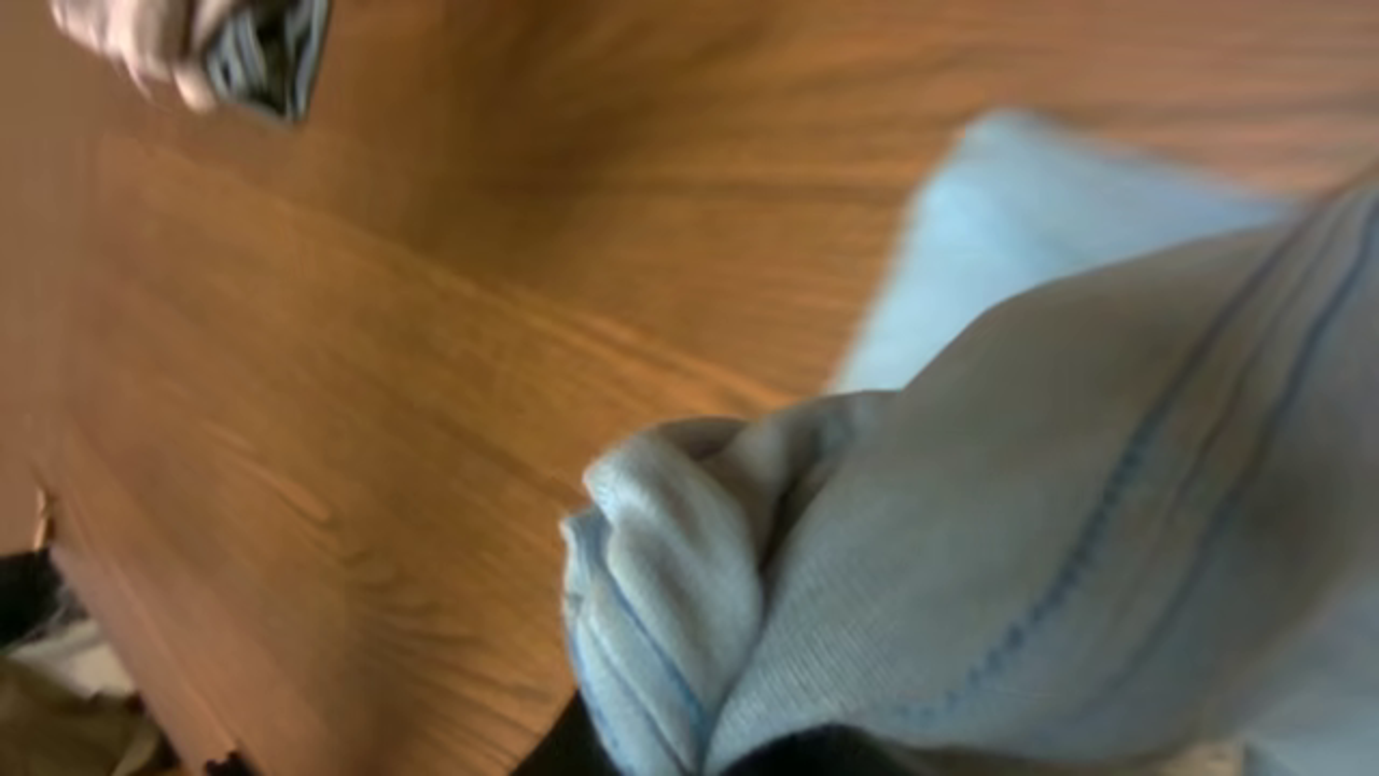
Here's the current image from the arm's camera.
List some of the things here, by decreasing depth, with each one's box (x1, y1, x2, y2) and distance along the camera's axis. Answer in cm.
1. dark patterned cloth: [203, 0, 330, 123], 39.7 cm
2. light blue fabric: [834, 110, 1291, 392], 20.1 cm

